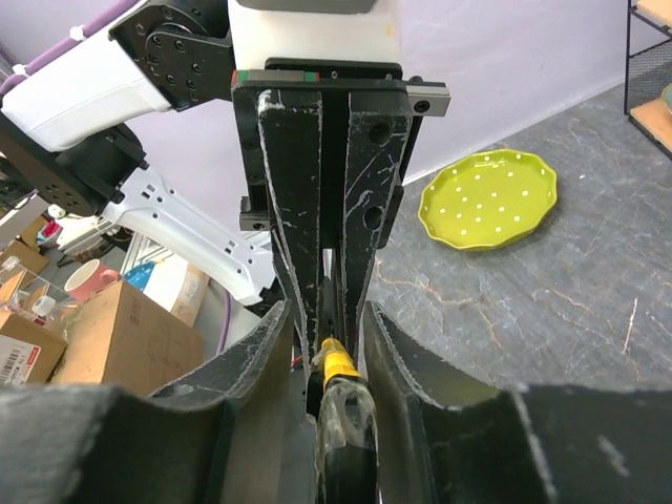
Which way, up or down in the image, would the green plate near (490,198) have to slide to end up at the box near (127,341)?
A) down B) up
A
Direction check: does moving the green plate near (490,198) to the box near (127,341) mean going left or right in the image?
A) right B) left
B
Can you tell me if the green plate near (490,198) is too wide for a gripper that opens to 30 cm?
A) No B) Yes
A
